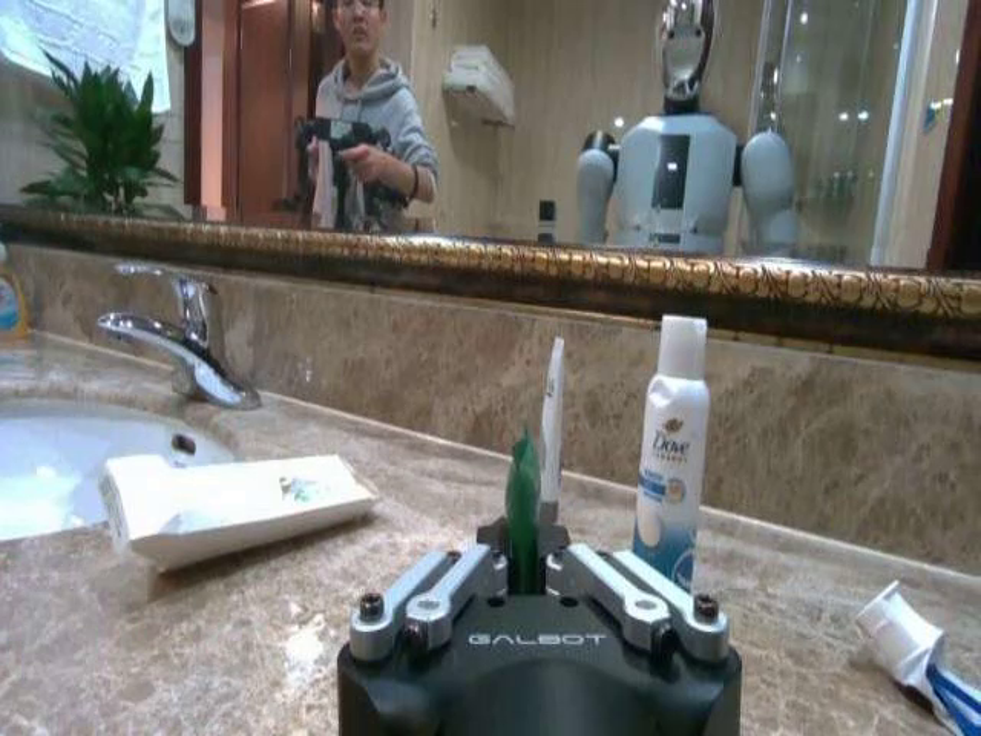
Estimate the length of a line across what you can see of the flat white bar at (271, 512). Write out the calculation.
True size ~ 16.2 cm
Opposite edges: (108, 512), (368, 512)
Size in pixels = 368 - 108 = 260 px
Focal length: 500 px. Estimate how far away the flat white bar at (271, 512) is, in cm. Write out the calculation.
Distance from the camera = focal length * true size / size in pixels = 500 * 16.2 / 260 = 31.2 cm
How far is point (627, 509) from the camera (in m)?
0.460
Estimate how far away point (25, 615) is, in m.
0.254
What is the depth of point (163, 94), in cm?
147.2
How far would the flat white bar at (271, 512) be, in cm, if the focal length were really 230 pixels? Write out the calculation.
Distance from the camera = focal length * true size / size in pixels = 230 * 16.2 / 260 = 14.3 cm
